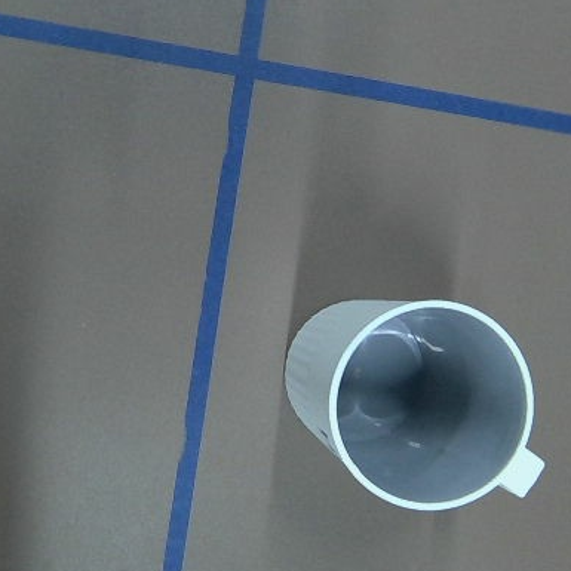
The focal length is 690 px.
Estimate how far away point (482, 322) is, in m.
0.281
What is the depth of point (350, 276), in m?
0.362
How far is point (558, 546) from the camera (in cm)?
38.3
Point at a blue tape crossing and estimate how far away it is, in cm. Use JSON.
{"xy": [241, 65], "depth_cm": 34.9}
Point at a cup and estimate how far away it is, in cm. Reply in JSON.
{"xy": [421, 402], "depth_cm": 35.9}
